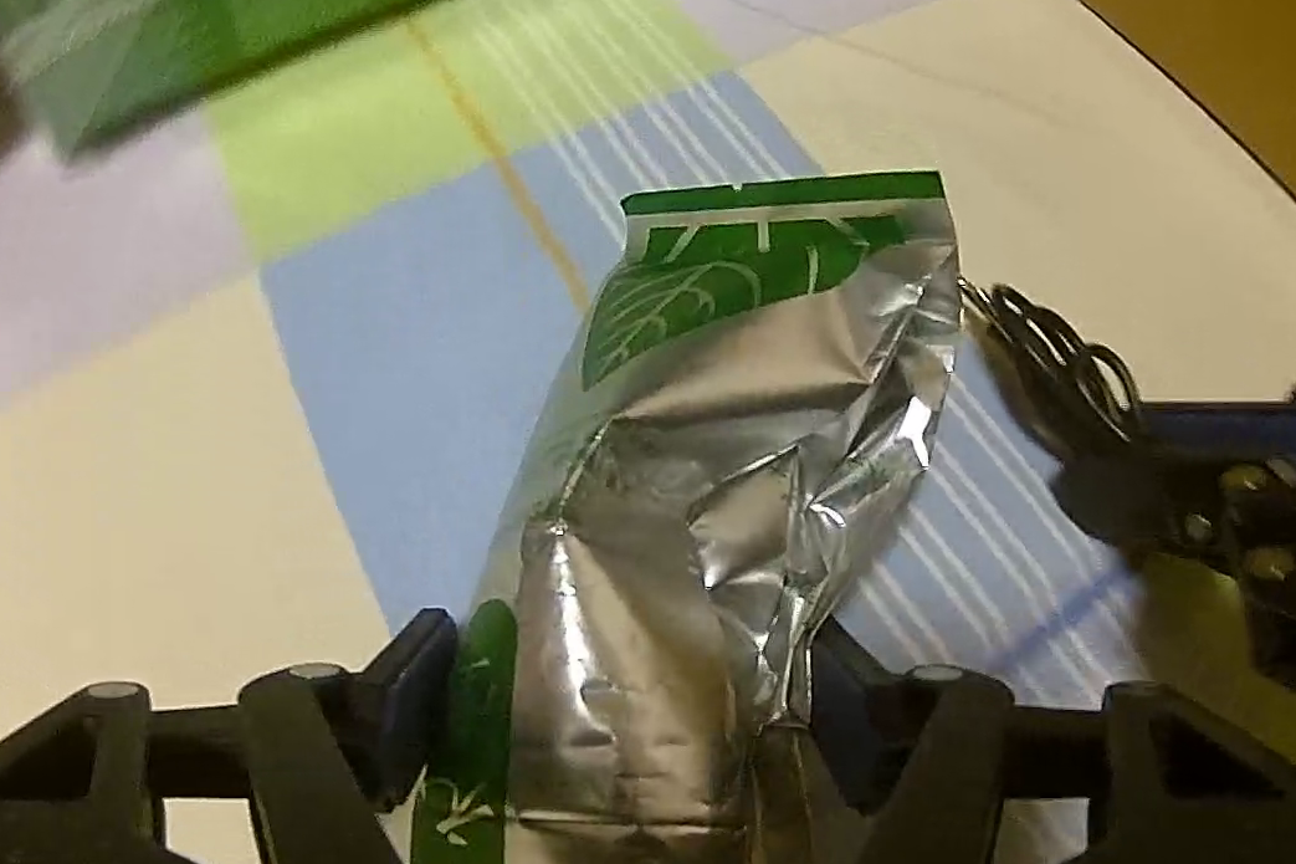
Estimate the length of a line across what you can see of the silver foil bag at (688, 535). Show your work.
Actual size: about 5.2 cm
Edge pixels: (517, 480), (845, 586)
Apparent size = sqrt((845 - 517)^2 + (586 - 480)^2) = 345 px
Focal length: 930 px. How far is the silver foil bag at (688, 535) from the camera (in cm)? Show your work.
Distance = focal length * actual size / apparent size = 930 * 5.2 / 345 = 14.0 cm
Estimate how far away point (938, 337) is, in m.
0.147
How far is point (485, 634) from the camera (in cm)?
12.3
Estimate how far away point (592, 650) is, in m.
0.116
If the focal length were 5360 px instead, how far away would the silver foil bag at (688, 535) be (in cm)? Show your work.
Distance = focal length * actual size / apparent size = 5360 * 5.2 / 345 = 80.8 cm
